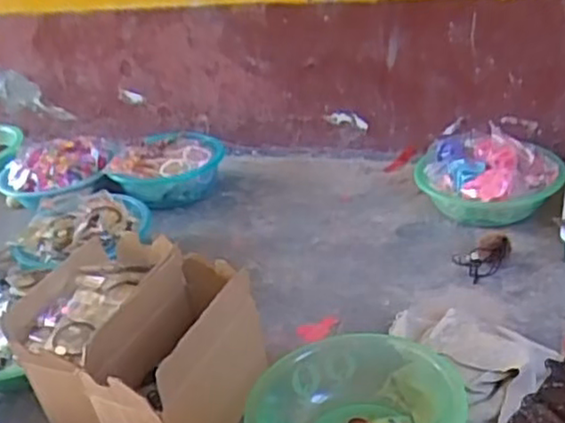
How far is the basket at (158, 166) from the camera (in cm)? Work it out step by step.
Edge pixels: (105, 170), (217, 170)
Real size ≈ 22.1 cm
Apparent size = 217 − 105 = 112 px
Focal length ≈ 680 px
Distance = focal length × real size ÷ apparent size = 680 × 22.1 ÷ 112 = 134.2 cm
